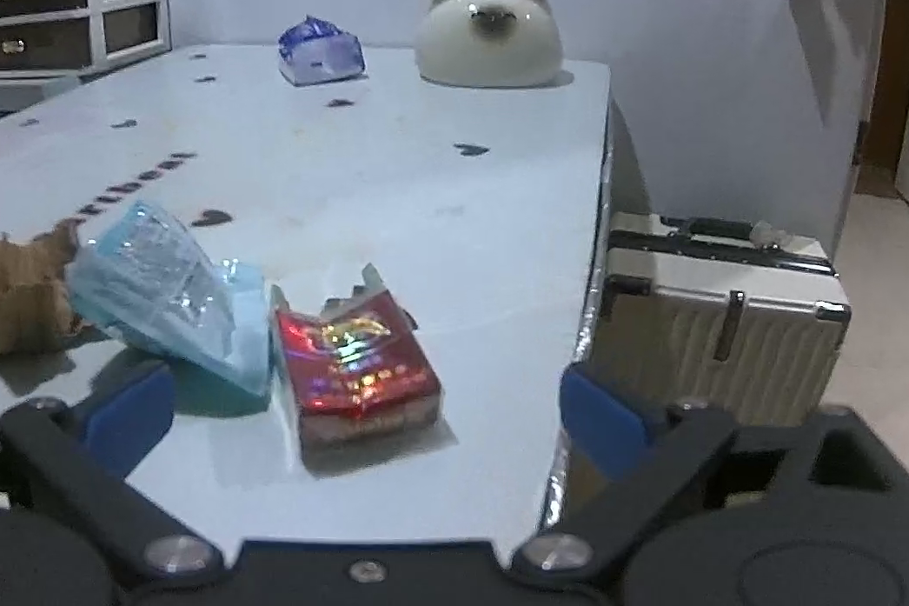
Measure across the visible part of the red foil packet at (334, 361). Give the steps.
Real size ≈ 5.5 cm
Edge pixels: (284, 373), (418, 341)
Apparent size = √((418 - 284)² + (373 - 341)²) = 138 px
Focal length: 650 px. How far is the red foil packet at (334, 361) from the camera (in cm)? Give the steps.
Depth = focal length · real size / apparent size = 650 · 5.5 / 138 = 25.9 cm
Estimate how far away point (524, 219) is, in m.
0.419
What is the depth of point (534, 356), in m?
0.285
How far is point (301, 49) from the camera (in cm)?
76.4
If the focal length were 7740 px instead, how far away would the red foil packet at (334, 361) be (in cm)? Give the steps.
Depth = focal length · real size / apparent size = 7740 · 5.5 / 138 = 308.5 cm
